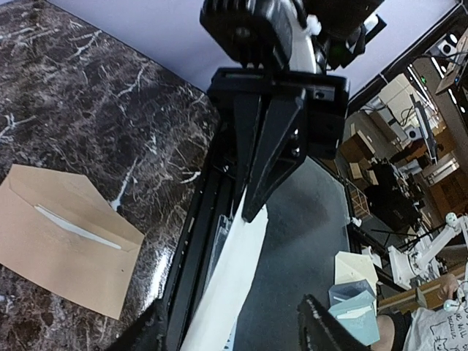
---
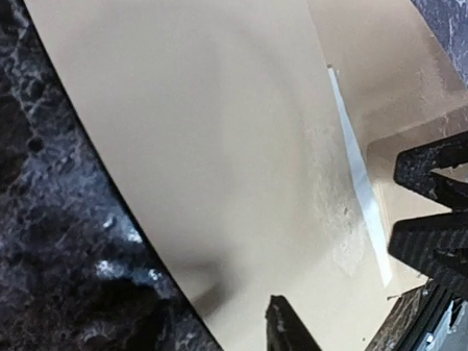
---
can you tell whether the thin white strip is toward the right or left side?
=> Right.
